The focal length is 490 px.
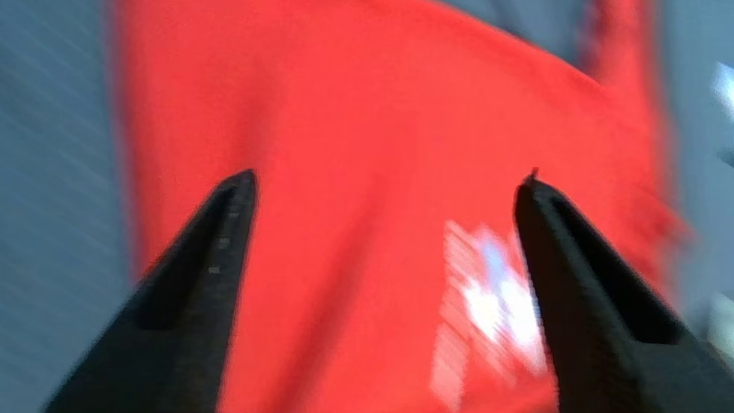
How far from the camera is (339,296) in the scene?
26.3 centimetres

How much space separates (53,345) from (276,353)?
0.324ft

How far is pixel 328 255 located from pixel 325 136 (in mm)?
63

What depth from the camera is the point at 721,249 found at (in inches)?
28.85

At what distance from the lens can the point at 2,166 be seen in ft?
0.53

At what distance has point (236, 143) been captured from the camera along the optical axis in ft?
0.72

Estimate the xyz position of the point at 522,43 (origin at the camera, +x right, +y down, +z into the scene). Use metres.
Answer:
(0.120, -0.126, 0.380)

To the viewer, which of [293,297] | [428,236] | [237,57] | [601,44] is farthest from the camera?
[601,44]

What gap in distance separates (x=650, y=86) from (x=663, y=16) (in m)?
0.07

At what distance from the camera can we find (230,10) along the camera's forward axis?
0.694 ft

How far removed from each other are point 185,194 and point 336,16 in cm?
12.2

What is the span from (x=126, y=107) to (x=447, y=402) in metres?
0.28

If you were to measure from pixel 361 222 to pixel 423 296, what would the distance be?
75 millimetres

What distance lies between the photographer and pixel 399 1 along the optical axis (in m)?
0.28

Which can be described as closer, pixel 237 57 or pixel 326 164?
pixel 237 57

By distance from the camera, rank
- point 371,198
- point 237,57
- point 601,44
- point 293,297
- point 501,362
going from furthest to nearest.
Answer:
1. point 601,44
2. point 501,362
3. point 371,198
4. point 293,297
5. point 237,57

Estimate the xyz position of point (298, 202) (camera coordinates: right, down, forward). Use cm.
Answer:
(-3.5, -0.3, 24.7)

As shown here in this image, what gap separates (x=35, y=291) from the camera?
0.17 metres

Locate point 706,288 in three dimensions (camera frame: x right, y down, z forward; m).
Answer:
(0.486, 0.117, 0.713)

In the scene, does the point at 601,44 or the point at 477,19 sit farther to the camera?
the point at 601,44

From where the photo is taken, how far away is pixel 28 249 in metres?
0.17

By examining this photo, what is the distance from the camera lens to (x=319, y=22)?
24.6 centimetres
